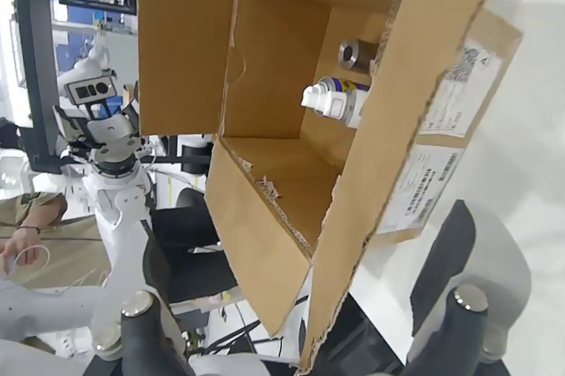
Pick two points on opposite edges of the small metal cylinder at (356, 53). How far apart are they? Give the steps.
True size ≈ 3.6 cm
Opposite edges: (352, 69), (361, 40)
Apparent size = √((361 − 352)² + (69 − 40)²) = 30 px
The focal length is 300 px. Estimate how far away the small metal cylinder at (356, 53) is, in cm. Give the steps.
Distance = focal length × true size / apparent size = 300 × 3.6 / 30 = 36.0 cm
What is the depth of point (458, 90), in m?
0.25
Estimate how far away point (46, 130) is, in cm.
72.8
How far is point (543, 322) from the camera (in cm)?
26.0
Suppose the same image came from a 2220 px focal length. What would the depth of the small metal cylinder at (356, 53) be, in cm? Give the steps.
Distance = focal length × true size / apparent size = 2220 × 3.6 / 30 = 266.4 cm
